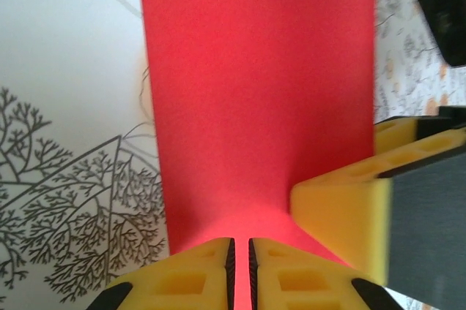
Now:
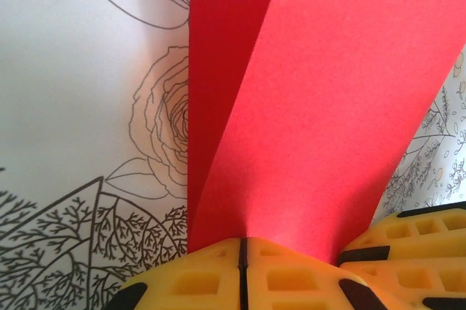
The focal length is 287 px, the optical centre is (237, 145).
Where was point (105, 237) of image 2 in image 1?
[123, 187]
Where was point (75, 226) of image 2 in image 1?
[100, 175]
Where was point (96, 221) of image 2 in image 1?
[115, 172]
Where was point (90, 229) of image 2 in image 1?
[111, 178]
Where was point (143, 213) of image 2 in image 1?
[151, 169]
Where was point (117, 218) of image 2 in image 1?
[131, 171]
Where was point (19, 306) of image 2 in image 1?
[57, 240]
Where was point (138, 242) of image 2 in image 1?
[147, 194]
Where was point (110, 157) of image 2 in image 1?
[126, 120]
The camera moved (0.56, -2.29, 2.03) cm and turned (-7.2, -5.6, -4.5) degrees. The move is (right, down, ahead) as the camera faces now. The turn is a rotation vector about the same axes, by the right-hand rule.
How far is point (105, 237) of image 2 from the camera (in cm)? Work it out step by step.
Same point in image 1: (123, 187)
Lens distortion: small
Without the rotation = (123, 187) rotated by (7.2, 5.6, 4.5) degrees = (154, 142)
Shift in y = 142 − 237 = -95 px
Pixels from centre = 142 − 145 = -3 px
Depth = (focal length × move down − pixels from centre × move ahead) / shift = (287 × (-2.29) − (-3) × 2.03) / (-95) = (-657.23 − (-6.09)) / (-95) = -651.14 / (-95) = 6.9 cm
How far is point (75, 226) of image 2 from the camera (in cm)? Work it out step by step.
Same point in image 1: (100, 175)
Lens distortion: small
Without the rotation = (100, 175) rotated by (7.2, 5.6, 4.5) degrees = (133, 129)
Shift in y = 129 − 226 = -97 px
Pixels from centre = 129 − 145 = -16 px
Depth = (focal length × move down − pixels from centre × move ahead) / shift = (287 × (-2.29) − (-16) × 2.03) / (-97) = (-657.23 − (-32.48)) / (-97) = -624.75 / (-97) = 6.4 cm
